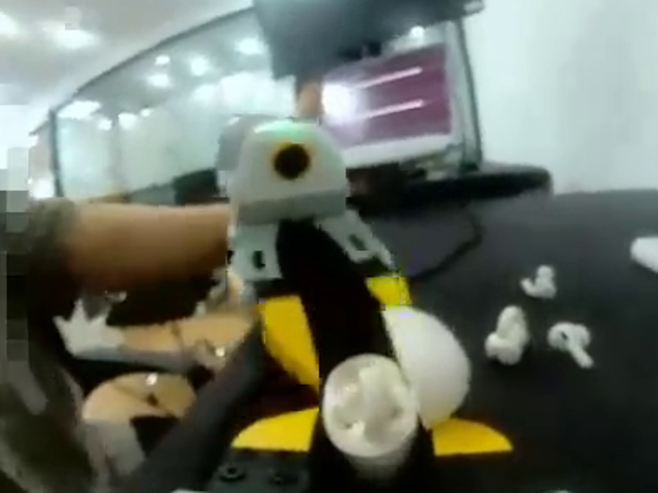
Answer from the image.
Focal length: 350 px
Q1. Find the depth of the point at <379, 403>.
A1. 0.09 m

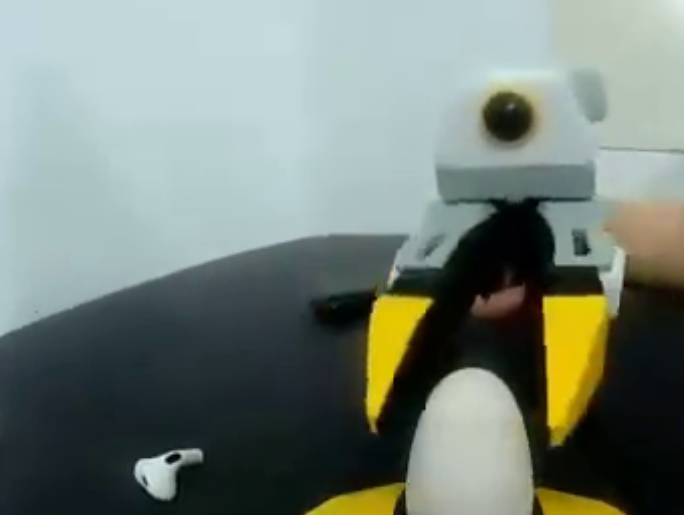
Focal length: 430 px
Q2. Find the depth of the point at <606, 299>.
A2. 0.12 m

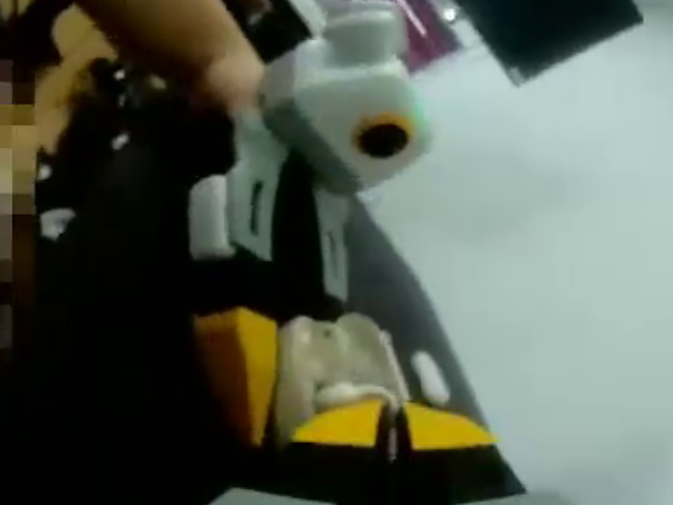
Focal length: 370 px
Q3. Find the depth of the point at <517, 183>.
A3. 0.95 m

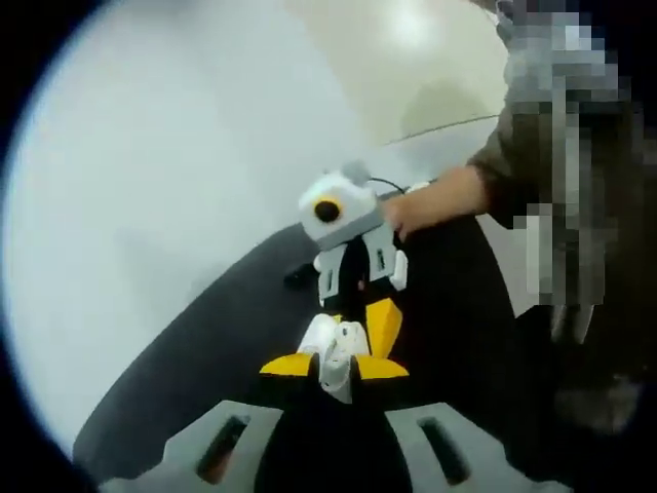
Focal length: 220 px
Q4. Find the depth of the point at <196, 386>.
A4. 0.19 m

